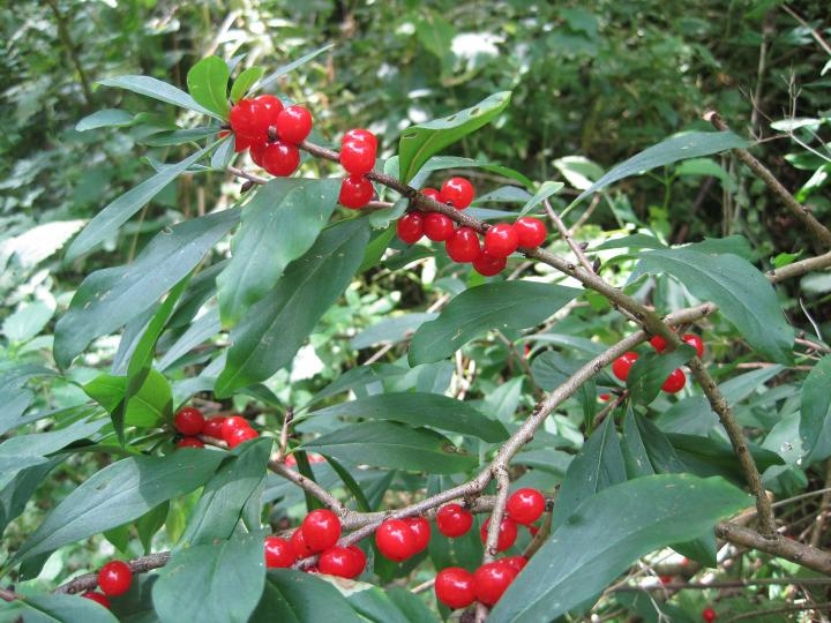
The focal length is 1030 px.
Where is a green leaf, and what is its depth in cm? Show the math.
Position in the image: (613, 540)
Opposite edges: (488, 618), (721, 480)
Size in the image = √((721 − 488)² + (618 − 480)²) = 271 px
Physical size ≈ 5.2 cm
Distance = focal length × physical size ÷ size in the image = 1030 × 5.2 ÷ 271 = 19.8 cm
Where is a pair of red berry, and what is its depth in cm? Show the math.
Position in the image: (477, 583)
Opposite edges: (436, 594), (526, 562)
Size in the image = √((526 − 436)² + (594 − 562)²) = 96 px
Physical size ≈ 2.0 cm
Distance = focal length × physical size ÷ size in the image = 1030 × 2.0 ÷ 96 = 21.5 cm
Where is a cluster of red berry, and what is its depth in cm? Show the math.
Position in the image: (466, 235)
Opposite edges: (404, 215), (538, 246)
Size in the image = √((538 − 404)² + (246 − 215)²) = 138 px
Physical size ≈ 3.2 cm
Distance = focal length × physical size ÷ size in the image = 1030 × 3.2 ÷ 138 = 23.9 cm
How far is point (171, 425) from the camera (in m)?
0.285
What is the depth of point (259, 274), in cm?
20.7
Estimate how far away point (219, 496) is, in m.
0.242
